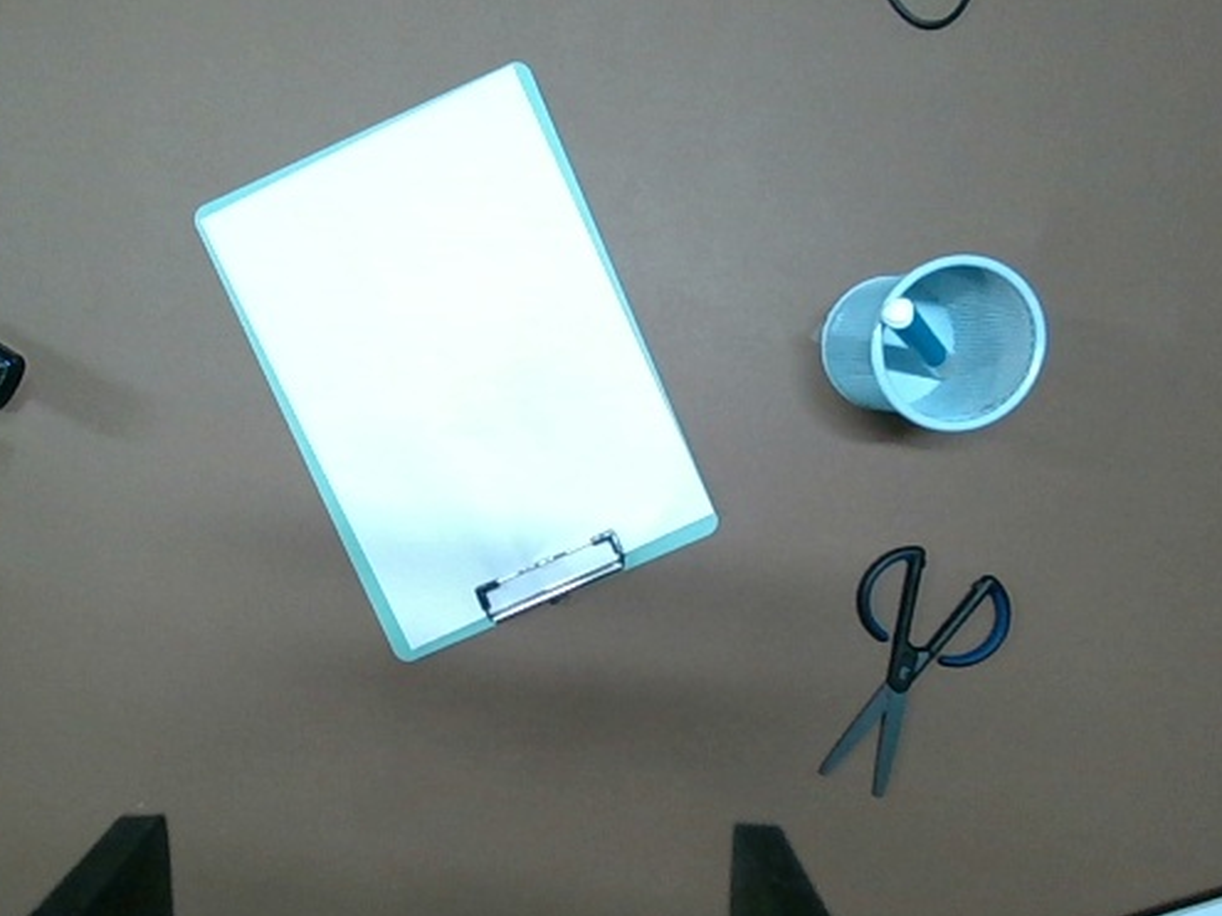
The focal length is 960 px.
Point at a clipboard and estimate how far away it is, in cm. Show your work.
Position in the image: (420, 277)
Edge pixels: (358, 137), (562, 595)
Span in the image = sqrt((562 - 358)^2 + (595 - 137)^2) = 501 px
Physical span: about 30.6 cm
Distance from the camera = focal length * physical span / span in the image = 960 * 30.6 / 501 = 58.6 cm
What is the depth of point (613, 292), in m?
0.583
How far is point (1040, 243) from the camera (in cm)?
57.5
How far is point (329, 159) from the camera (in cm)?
57.6
